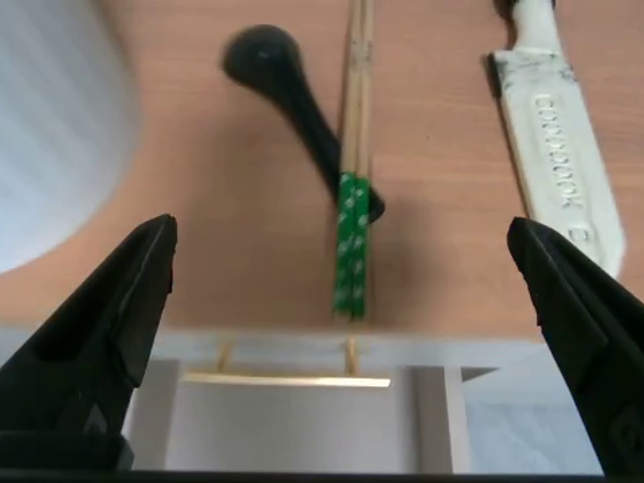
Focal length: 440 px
Operator: Find the real distance, not the image one, between point (278, 235) and point (434, 105).
Robot: Approximately 14.8 cm.
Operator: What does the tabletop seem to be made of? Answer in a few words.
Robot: It looks like wood.
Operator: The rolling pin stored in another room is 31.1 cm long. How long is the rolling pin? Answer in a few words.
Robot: 31.1 cm
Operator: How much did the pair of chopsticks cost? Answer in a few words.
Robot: Can't tell from the photo.
Operator: Along the viewing direction, how far away is the chopsticks at (353, 201)?
Robot: About 24.2 cm.
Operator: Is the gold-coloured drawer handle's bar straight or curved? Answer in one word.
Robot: Straight
Operator: How far from the camera would you say point (138, 152) is?
Robot: I'd say 26.5 cm.
